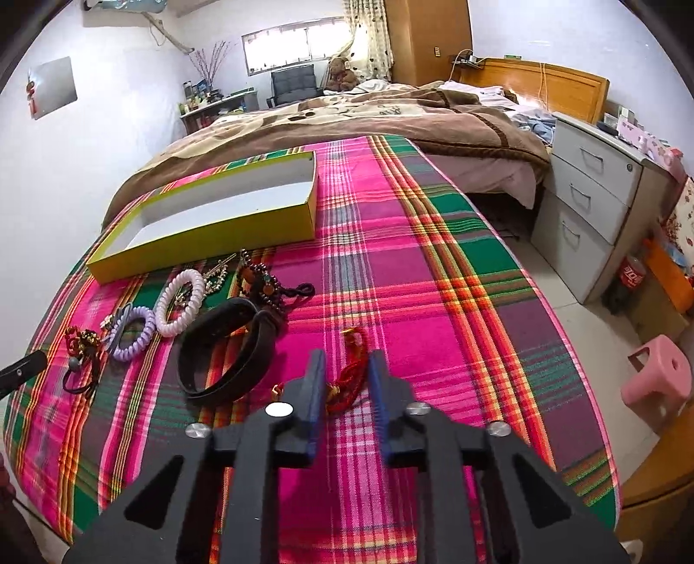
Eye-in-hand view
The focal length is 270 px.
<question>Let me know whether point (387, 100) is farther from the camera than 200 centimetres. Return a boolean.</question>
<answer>false</answer>
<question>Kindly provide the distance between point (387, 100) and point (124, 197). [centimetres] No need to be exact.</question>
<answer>Roughly 118 centimetres.</answer>
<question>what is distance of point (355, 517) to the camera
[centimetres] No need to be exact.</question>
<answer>Maybe 8 centimetres.</answer>
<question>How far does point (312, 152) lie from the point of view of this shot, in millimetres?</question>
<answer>I'd say 292 millimetres.</answer>
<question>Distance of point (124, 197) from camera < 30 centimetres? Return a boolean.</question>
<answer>false</answer>
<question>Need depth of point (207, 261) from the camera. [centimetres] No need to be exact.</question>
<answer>Estimated at 21 centimetres.</answer>
